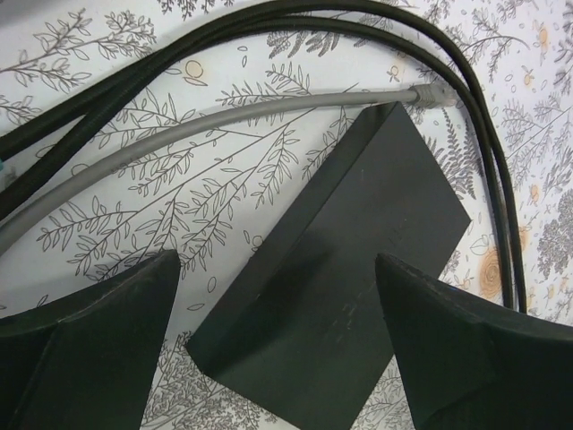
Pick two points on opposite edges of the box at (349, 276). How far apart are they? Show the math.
Physical size ~ 15.8 cm
Opposite edges: (255, 402), (436, 162)
Size in pixels = sqrt((436 - 255)**2 + (402 - 162)**2) = 301 px
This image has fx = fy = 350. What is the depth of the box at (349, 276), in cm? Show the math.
Distance from the camera = focal length * physical size / size in pixels = 350 * 15.8 / 301 = 18.4 cm
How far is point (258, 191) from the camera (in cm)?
17.1
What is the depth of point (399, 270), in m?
0.121
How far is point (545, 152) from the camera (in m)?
0.317
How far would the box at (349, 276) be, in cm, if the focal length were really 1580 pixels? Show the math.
Distance from the camera = focal length * physical size / size in pixels = 1580 * 15.8 / 301 = 82.9 cm
